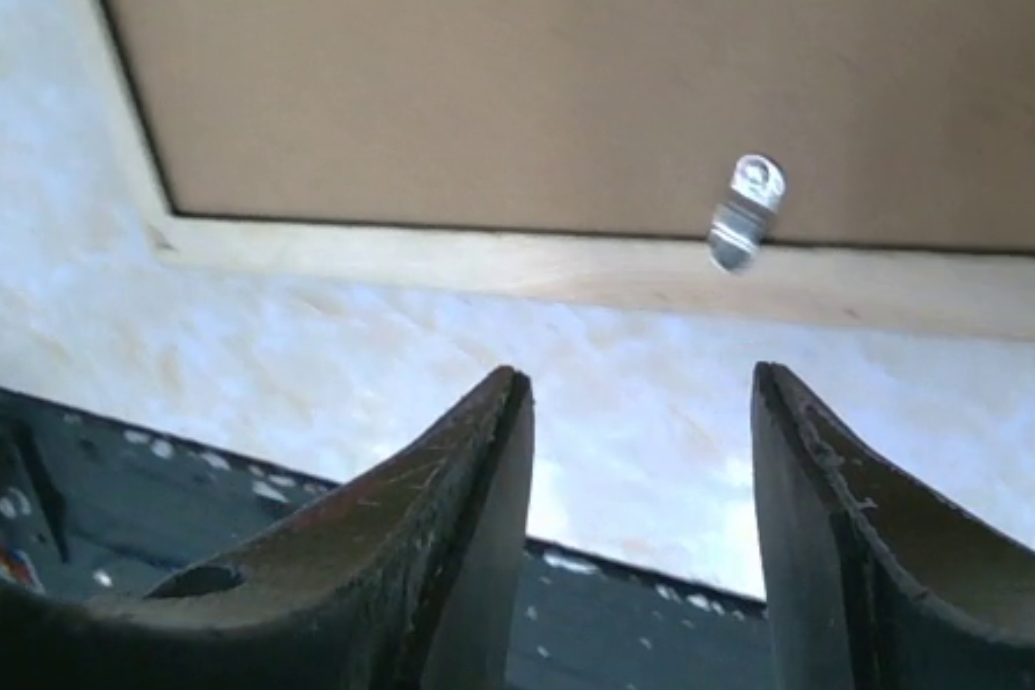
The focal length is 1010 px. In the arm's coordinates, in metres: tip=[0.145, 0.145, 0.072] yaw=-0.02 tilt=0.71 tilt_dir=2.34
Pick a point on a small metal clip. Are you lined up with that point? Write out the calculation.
Small metal clip: pixel (751, 202)
Where the gripper would land if lowered vertically: (778, 265)
Gap right in the image ~ -0.006 m
Gap up in the image ~ 0.010 m
Image right, in the arm's axes = (cos(yaw), sin(yaw)) = (cos(-0.02), sin(-0.02)) = (1.000, -0.020)
Image up, in the arm's axes = (-sin(yaw), cos(yaw)) = (0.020, 1.000)
Move = gap right * image right + gap up * image up = -0.006 * (1.000, -0.020) + 0.010 * (0.020, 1.000) = (-0.006, 0.010) m
Target = tip + move = (0.145, 0.145) + (-0.006, 0.010) = (0.139, 0.155) m
Distance to move = sqrt((-0.006)**2 + 0.010**2) = 0.012 m
Lined up (within 0.02 m)? 0.012 < 0.02, so yes
